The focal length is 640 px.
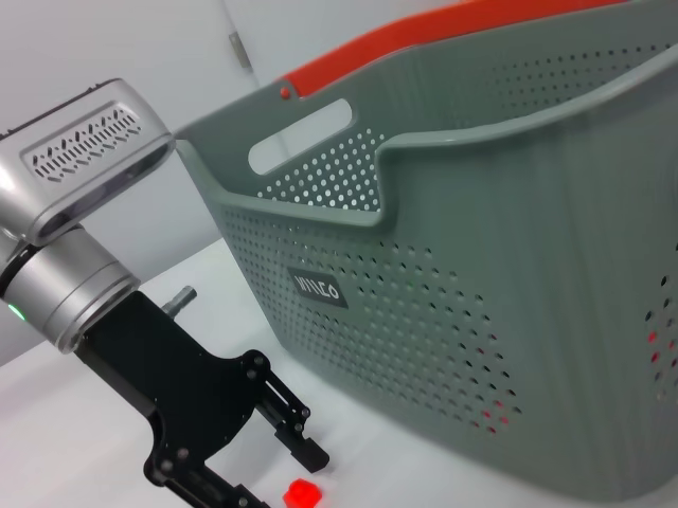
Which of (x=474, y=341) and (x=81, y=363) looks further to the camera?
(x=81, y=363)

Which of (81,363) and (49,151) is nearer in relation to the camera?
(49,151)

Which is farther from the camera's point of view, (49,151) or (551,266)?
(49,151)

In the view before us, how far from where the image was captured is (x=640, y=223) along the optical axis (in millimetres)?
229

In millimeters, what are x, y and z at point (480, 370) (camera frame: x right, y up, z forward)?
(61, -52, 292)

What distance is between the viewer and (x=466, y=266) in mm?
257

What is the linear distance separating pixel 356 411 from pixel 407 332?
13.0 cm

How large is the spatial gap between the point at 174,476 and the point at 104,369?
0.206 feet

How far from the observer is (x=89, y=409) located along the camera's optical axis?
0.568 metres

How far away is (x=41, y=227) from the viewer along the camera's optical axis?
289 millimetres

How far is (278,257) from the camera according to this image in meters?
0.392

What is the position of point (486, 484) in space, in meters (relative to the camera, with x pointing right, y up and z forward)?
(0.074, -0.119, 0.339)

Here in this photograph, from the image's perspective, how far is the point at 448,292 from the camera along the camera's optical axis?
10.85 inches

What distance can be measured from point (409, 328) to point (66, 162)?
17.6cm

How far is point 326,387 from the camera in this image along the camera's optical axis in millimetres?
462

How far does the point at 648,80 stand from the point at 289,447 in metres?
0.277

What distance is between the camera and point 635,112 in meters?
0.209
